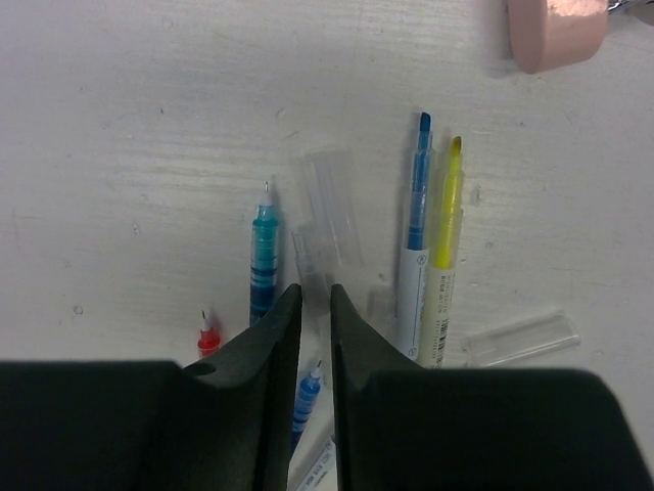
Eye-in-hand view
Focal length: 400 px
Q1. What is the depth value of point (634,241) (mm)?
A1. 144

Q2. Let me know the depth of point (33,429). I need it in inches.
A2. 1.2

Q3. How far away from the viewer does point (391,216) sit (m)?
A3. 0.141

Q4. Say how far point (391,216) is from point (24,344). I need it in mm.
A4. 161

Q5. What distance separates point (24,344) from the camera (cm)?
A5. 16.6

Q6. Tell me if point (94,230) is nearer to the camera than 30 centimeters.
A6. yes

